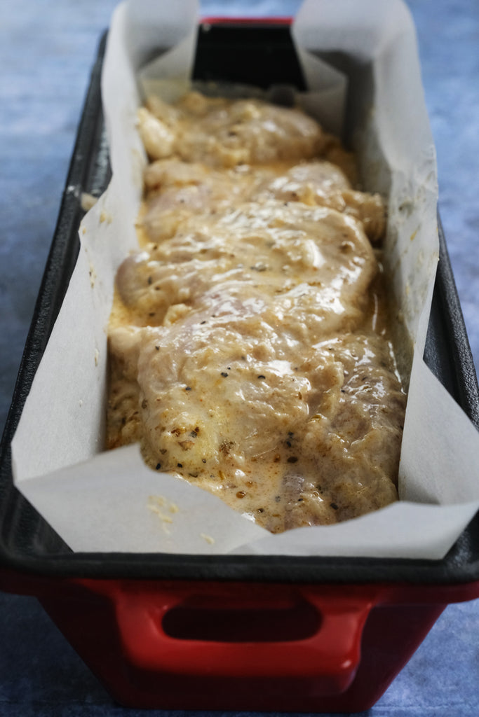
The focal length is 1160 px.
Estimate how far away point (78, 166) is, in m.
0.495
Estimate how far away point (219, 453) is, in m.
0.394
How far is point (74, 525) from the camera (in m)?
0.343
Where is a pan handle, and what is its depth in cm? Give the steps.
Pixel: (251, 655)
Opposite edges: (122, 637), (359, 644)
Apparent size = √((359 − 122)² + (644 − 637)²) = 237 px
Real size ≈ 7.0 cm
Distance from the camera = focal length × real size ÷ apparent size = 1160 × 7.0 ÷ 237 = 34.3 cm
